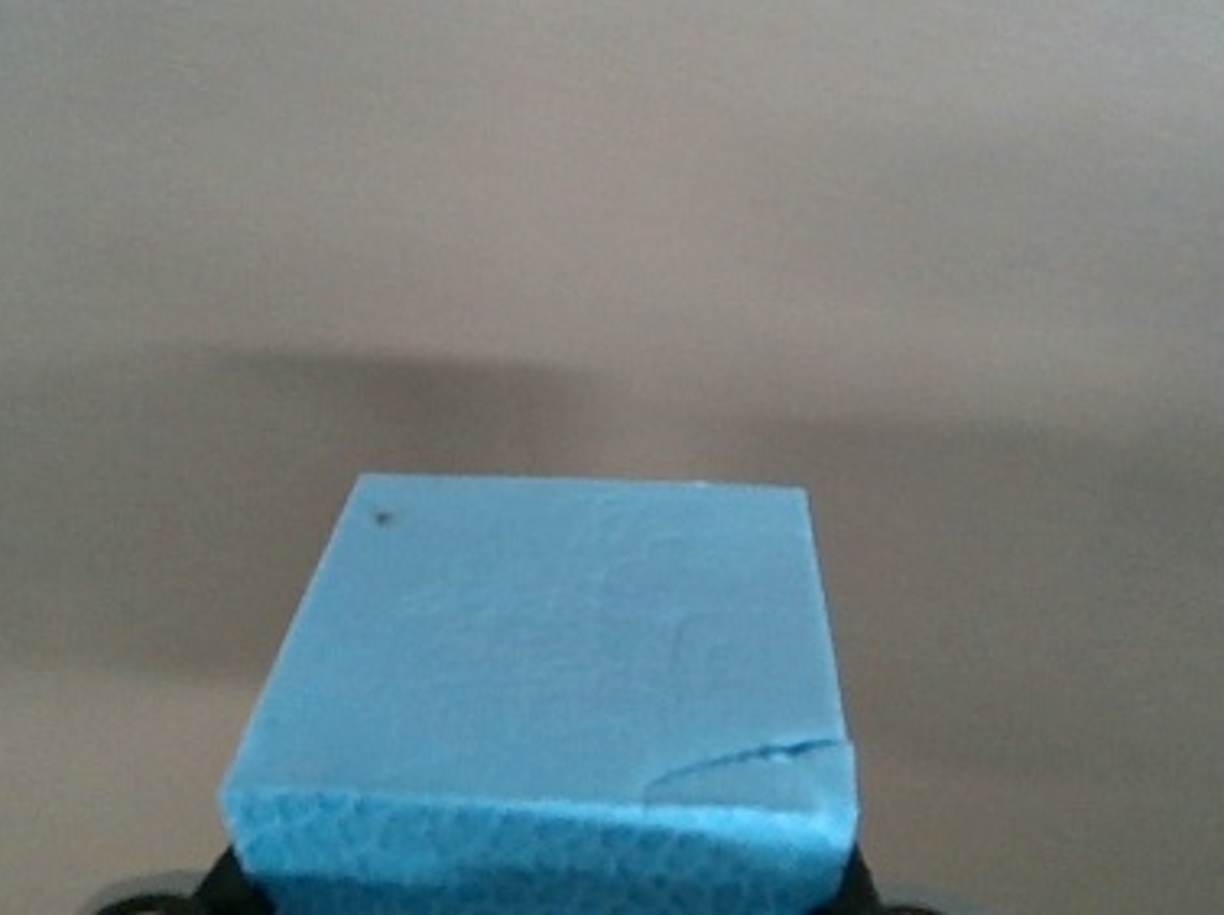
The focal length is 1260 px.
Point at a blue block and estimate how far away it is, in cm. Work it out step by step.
Position in the image: (540, 796)
Edges: (225, 816), (855, 816)
Apparent span = 855 - 225 = 630 px
Physical span ≈ 6.1 cm
Distance = focal length × physical span / apparent span = 1260 × 6.1 / 630 = 12.2 cm
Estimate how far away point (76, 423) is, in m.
0.242
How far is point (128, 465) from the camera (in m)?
0.245
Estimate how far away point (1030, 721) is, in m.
0.264
